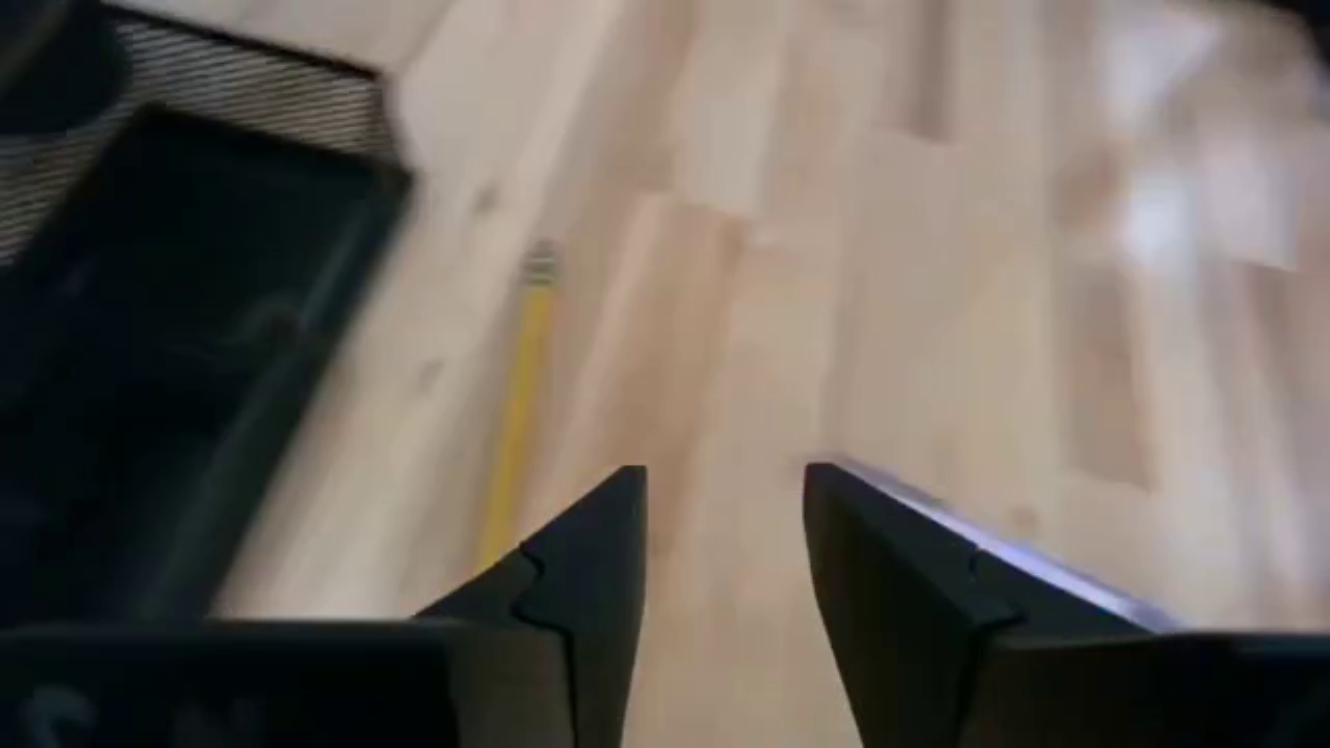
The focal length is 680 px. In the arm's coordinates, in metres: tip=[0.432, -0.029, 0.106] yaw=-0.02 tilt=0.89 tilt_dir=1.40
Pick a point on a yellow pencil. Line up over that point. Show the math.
Yellow pencil: pixel (516, 406)
Spot straight below the gripper: (638, 622)
Error right in the picture ≈ -0.043 m
Error up in the picture ≈ 0.068 m
Picture right, in the arm's axes = (cos(yaw), sin(yaw)) = (cos(-0.02), sin(-0.02)) = (1.000, -0.020)
Picture up, in the arm's axes = (-sin(yaw), cos(yaw)) = (0.020, 1.000)
Move = error right × picture right + error up × picture up = -0.043 × (1.000, -0.020) + 0.068 × (0.020, 1.000) = (-0.042, 0.069) m
Target = tip + move = (0.432, -0.029) + (-0.042, 0.069) = (0.390, 0.040) m
Length of the move = √((-0.042)² + 0.069²) = 0.081 m
Lined up to begin with (within 0.02 m)? 0.081 ≥ 0.02, so no
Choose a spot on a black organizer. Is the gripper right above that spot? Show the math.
Black organizer: pixel (169, 335)
Spot straight below the gripper: (638, 622)
Error right in the picture ≈ -0.153 m
Error up in the picture ≈ 0.079 m
Picture right, in the arm's axes = (cos(yaw), sin(yaw)) = (cos(-0.02), sin(-0.02)) = (1.000, -0.020)
Picture up, in the arm's axes = (-sin(yaw), cos(yaw)) = (0.020, 1.000)
Move = error right × picture right + error up × picture up = -0.153 × (1.000, -0.020) + 0.079 × (0.020, 1.000) = (-0.151, 0.082) m
Target = tip + move = (0.432, -0.029) + (-0.151, 0.082) = (0.281, 0.053) m
Length of the move = √((-0.151)² + 0.082²) = 0.172 m
Lined up (within 0.02 m)? 0.172 ≥ 0.02, so no
